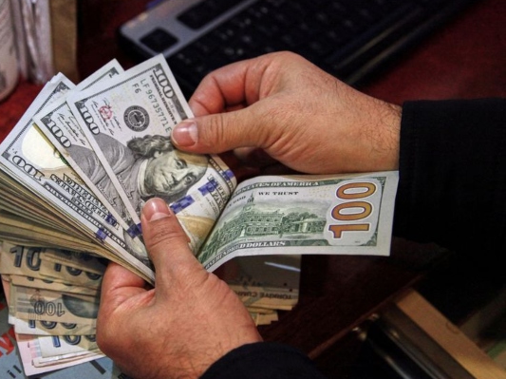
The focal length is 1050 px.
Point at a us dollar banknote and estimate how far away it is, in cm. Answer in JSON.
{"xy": [64, 181], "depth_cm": 67.5}
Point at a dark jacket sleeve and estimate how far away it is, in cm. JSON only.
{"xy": [454, 175], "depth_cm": 69.4}
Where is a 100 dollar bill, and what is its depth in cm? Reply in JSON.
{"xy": [306, 217], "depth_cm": 68.0}
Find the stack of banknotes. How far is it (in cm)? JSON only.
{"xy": [107, 190], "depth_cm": 69.2}
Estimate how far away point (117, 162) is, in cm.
70.4
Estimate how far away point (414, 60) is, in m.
0.850
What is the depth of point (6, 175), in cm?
65.7
